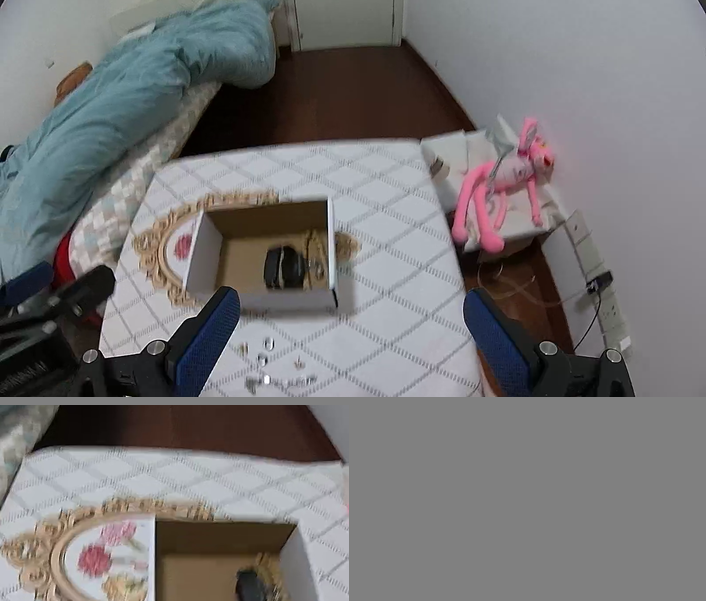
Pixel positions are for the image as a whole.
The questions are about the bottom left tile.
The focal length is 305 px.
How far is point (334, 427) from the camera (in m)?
1.19
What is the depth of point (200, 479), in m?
0.48
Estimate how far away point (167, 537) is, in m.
0.36
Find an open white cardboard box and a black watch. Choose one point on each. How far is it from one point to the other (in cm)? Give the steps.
Open white cardboard box: pixel (307, 572), depth ≈ 31.7 cm
Black watch: pixel (251, 591), depth ≈ 30.8 cm
Offset across the image ≈ 7.3 cm
Depth offset = 31.7 − 30.8 = 0.9 cm
Straight-line distance = √(offset across the image² + depth offset²) = √(7.3² + 0.9²) = 7.4 cm
